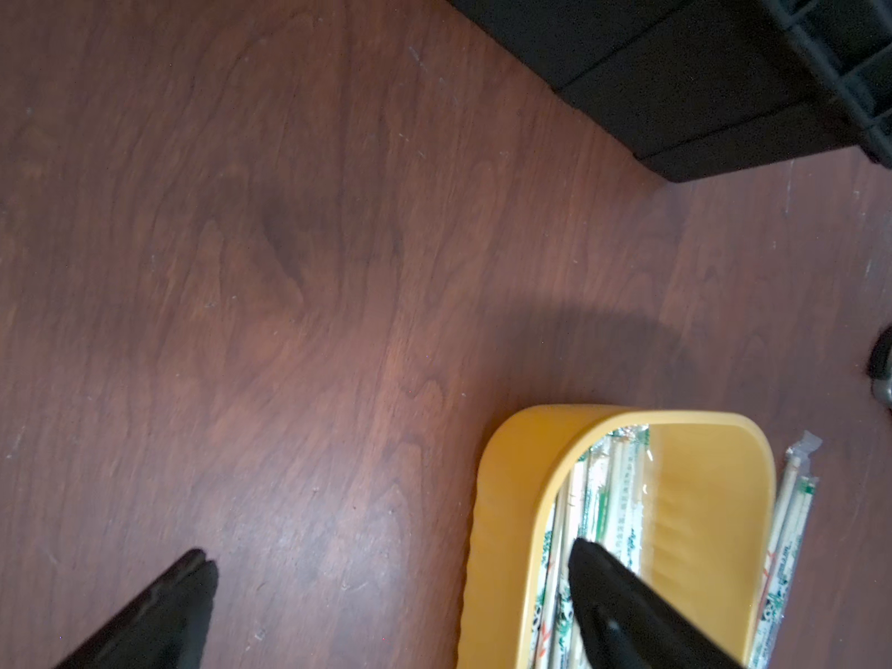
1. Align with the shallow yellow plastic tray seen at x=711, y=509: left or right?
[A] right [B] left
[A] right
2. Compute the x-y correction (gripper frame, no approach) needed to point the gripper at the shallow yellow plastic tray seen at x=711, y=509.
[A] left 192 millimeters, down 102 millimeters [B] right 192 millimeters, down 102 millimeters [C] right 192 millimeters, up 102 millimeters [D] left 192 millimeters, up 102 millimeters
[B] right 192 millimeters, down 102 millimeters
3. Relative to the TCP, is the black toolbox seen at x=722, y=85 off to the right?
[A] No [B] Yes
[B] Yes
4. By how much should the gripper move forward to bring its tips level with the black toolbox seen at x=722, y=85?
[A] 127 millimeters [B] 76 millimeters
[A] 127 millimeters
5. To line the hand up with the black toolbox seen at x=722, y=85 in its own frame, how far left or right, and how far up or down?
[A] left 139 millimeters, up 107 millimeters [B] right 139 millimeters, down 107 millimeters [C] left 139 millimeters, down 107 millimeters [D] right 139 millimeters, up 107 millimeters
[D] right 139 millimeters, up 107 millimeters
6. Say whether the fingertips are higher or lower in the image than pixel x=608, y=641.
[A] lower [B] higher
[B] higher
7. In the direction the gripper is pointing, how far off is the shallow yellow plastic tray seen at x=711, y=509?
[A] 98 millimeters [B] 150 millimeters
[A] 98 millimeters
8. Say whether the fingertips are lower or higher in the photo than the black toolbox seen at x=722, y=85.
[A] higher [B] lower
[B] lower
